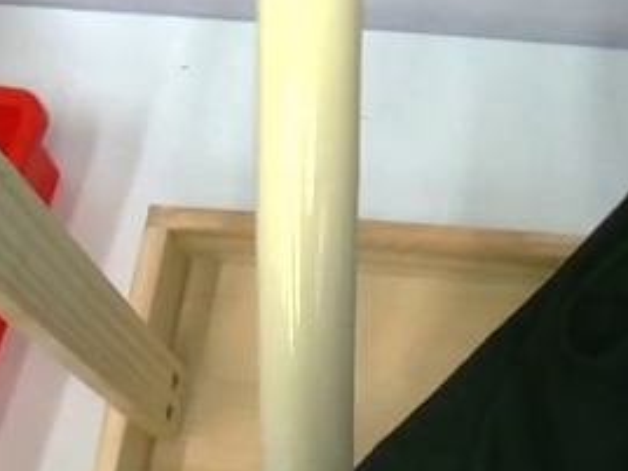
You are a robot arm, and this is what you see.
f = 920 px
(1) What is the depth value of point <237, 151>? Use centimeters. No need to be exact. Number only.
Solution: 68
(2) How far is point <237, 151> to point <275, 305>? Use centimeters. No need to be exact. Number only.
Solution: 59
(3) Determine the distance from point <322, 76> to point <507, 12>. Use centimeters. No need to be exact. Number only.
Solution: 61
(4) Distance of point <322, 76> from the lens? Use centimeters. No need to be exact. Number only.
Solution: 10
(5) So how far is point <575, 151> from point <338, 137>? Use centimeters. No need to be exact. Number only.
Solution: 57
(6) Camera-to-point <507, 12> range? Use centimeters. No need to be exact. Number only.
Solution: 68
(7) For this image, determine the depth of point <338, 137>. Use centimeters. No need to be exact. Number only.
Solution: 10
